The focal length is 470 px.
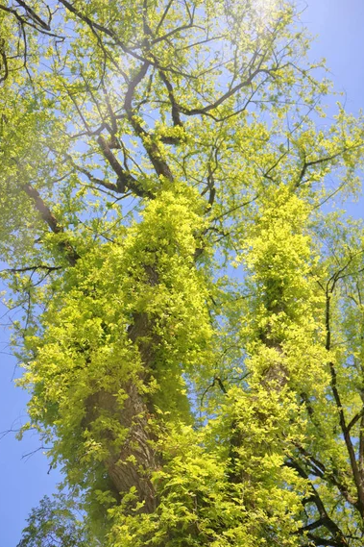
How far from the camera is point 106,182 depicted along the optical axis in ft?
40.8

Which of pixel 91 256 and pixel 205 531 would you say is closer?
pixel 205 531

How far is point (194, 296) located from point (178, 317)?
1.91ft

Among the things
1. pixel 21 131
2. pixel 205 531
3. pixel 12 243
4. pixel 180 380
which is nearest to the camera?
pixel 205 531

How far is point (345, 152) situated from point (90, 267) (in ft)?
24.1

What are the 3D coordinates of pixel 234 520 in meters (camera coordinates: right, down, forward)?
(0.65, 3.05, 5.77)

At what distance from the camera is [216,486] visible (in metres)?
5.82

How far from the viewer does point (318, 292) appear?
10525 mm

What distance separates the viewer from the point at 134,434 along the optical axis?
6.57m

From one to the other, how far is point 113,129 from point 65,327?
6.01 m

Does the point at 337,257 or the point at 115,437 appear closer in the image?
the point at 115,437

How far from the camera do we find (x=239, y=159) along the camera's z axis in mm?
13087

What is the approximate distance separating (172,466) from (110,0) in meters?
7.48

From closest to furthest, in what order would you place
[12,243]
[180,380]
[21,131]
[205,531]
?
[205,531]
[180,380]
[21,131]
[12,243]

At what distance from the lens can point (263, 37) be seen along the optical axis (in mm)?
10388

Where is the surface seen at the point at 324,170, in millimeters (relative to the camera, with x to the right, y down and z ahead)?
(3661, -2647, 11979)

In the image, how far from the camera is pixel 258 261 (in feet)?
30.3

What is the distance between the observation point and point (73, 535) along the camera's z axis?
355 inches

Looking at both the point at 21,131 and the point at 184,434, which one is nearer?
the point at 184,434

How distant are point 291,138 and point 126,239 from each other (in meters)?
6.03

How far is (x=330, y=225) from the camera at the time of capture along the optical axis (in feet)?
40.1

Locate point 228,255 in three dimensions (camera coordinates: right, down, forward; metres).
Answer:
(1.30, -0.51, 13.10)

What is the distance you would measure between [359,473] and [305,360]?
2.43m
